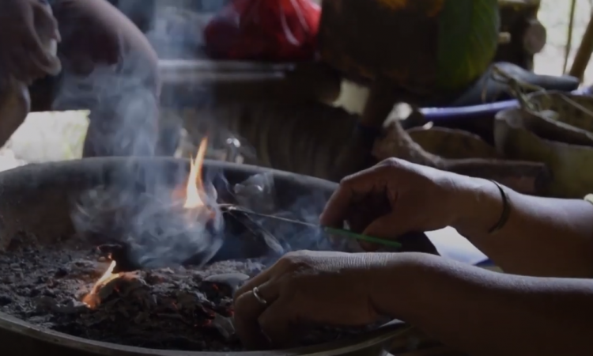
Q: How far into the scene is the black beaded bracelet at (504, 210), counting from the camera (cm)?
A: Around 95.4 cm.
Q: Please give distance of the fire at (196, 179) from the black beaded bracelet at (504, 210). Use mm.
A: Around 297 mm.
